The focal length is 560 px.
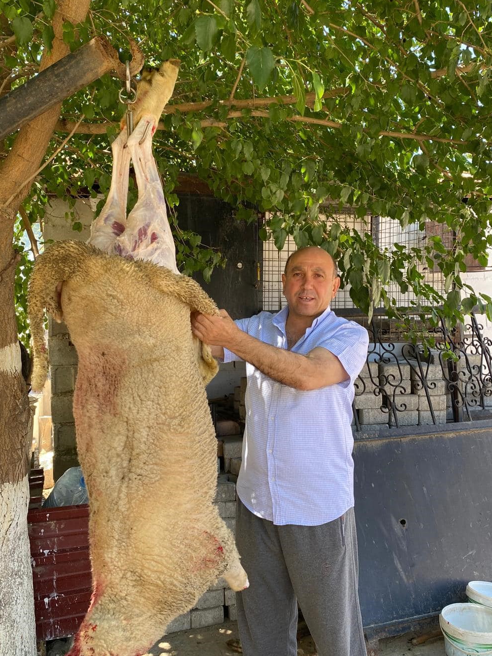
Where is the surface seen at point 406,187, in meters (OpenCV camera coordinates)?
(0.98, -0.85, 3.38)

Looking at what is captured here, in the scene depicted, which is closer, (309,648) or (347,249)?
(347,249)

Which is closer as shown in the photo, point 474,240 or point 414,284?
point 474,240

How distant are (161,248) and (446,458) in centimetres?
362

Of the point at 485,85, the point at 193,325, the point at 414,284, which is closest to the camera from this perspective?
the point at 193,325

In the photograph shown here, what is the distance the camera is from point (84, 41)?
226 centimetres

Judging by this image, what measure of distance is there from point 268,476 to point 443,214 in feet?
5.80

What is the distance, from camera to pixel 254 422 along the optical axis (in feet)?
9.32

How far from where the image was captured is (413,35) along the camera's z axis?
3008 mm

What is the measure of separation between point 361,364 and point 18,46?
2.51 m

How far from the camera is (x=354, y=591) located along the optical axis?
2.79m

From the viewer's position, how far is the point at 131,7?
3.78m

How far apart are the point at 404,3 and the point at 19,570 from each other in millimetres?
3806

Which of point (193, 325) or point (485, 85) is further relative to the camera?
point (485, 85)

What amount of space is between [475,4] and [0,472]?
345cm

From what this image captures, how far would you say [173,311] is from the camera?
166 cm

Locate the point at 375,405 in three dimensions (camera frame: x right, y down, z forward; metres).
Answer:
(1.08, 0.64, 4.68)

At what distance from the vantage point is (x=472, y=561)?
4.34 metres

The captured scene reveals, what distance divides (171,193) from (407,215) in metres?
2.04

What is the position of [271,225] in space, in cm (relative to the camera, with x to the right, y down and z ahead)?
(14, -55, 299)

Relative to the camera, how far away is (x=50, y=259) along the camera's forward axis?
5.39 feet

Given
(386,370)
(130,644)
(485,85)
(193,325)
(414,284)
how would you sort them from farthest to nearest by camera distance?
(386,370) → (414,284) → (485,85) → (193,325) → (130,644)

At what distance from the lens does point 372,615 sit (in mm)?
3968
